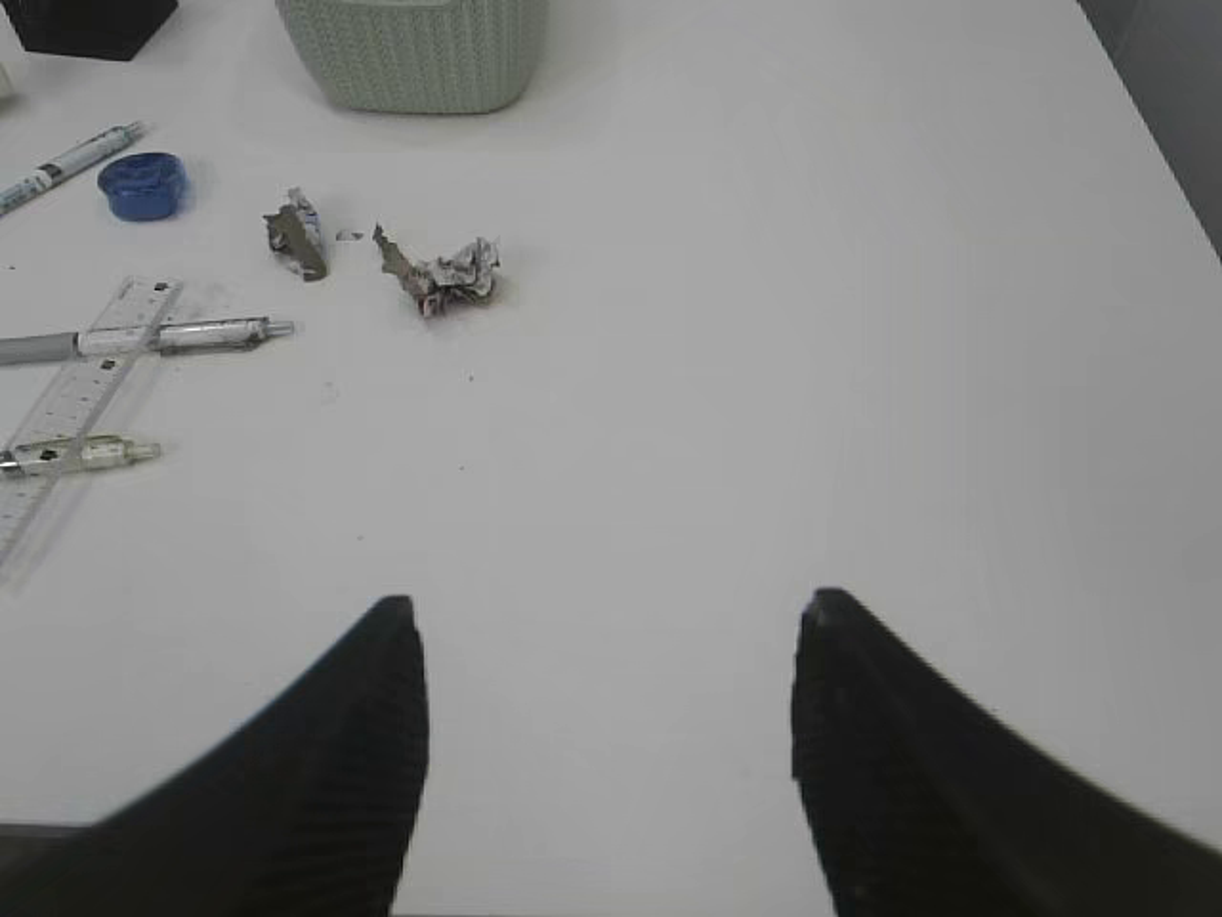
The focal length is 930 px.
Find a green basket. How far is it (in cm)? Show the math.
Pixel: (379, 56)
Edge pixels: (302, 57), (537, 57)
Span in pixels = 537 - 302 = 235 px
Physical span: about 13.1 cm
Depth = focal length * physical span / span in pixels = 930 * 13.1 / 235 = 51.8 cm
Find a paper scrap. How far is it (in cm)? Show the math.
Pixel: (464, 277)
Edge pixels: (382, 269), (496, 282)
Span in pixels = sqrt((496 - 382)^2 + (282 - 269)^2) = 115 px
Physical span: about 5.7 cm
Depth = focal length * physical span / span in pixels = 930 * 5.7 / 115 = 46.1 cm
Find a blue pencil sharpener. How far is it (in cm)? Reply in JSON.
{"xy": [142, 186], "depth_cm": 49.1}
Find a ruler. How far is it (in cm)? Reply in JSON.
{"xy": [65, 411], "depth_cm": 40.8}
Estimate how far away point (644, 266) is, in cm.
48.7
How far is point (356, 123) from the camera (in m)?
0.556
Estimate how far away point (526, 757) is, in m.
0.334
